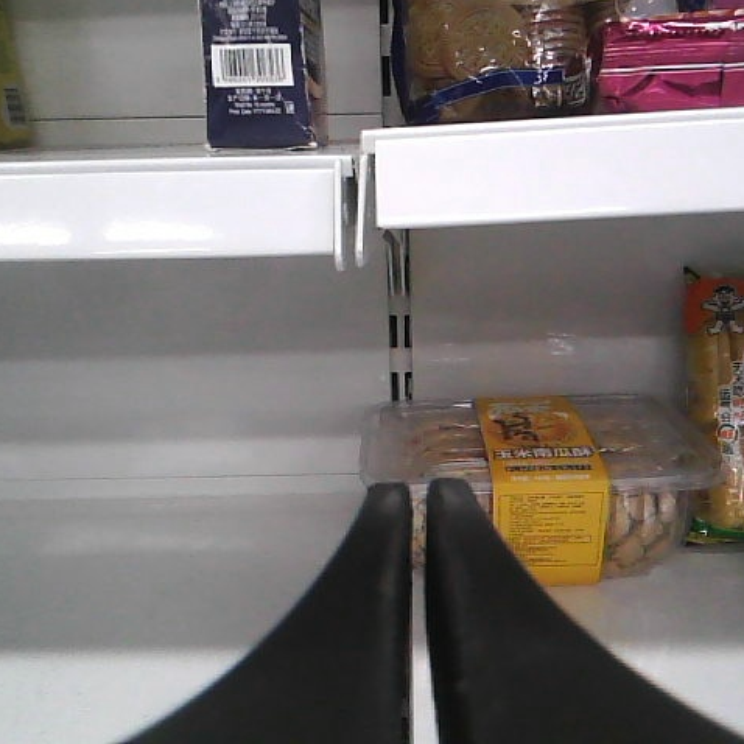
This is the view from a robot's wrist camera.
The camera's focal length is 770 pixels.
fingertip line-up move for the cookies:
5.5 centimeters to the left; 6.5 centimeters up
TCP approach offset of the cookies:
22.2 centimeters
